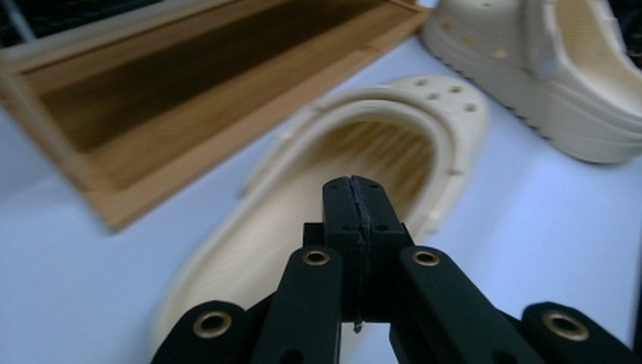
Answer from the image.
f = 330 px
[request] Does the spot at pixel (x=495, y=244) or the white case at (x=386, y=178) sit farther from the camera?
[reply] I can't answer that: there isn't a white case in the photo.
[request] what is distance of the spot at pixel (x=229, y=47) to the camera
[reply] The depth is 35.4 centimeters.
[request] Where in the image do you see a rack, and how far from the camera (in cm)?
[reply] (x=173, y=99), 29.1 centimeters
